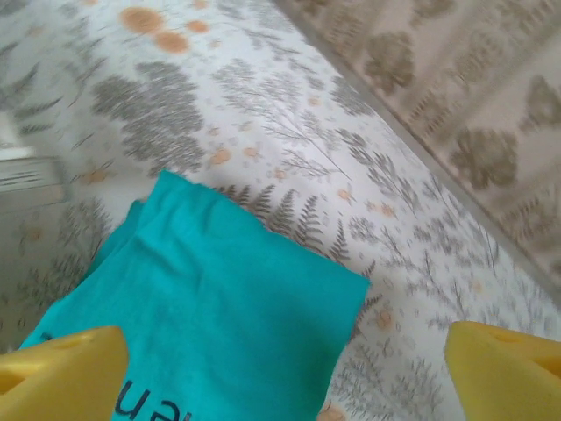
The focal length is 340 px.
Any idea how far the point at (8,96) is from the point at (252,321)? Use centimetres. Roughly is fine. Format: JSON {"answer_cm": 26}
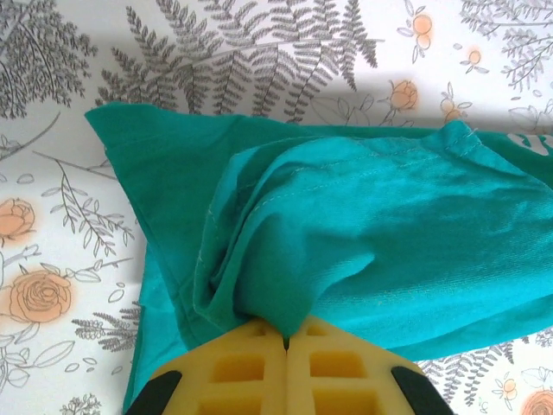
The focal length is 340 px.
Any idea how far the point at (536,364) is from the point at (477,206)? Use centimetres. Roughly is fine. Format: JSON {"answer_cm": 17}
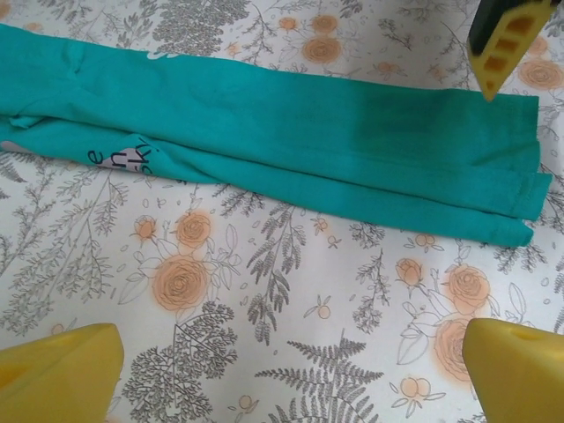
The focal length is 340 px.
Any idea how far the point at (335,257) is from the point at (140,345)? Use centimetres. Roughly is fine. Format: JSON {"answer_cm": 14}
